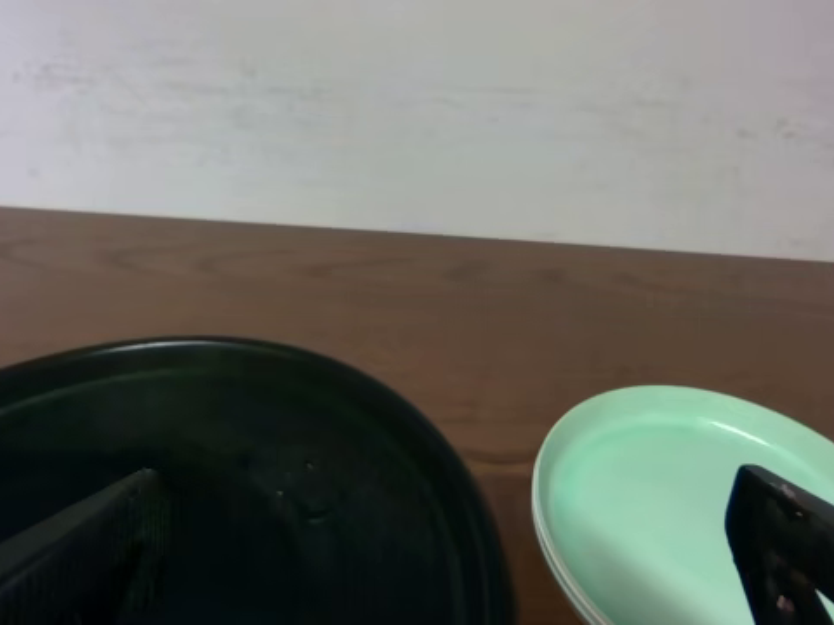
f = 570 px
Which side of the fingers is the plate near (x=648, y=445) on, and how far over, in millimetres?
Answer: right: 124 mm
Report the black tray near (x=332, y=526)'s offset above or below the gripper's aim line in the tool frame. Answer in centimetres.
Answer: down: 14.6 cm
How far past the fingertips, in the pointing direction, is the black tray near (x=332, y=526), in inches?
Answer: ~5.5 in
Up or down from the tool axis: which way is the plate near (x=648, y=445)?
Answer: down
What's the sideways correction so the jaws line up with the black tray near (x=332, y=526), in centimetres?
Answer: left: 5.4 cm
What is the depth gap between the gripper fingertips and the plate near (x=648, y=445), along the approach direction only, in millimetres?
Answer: ~200 mm
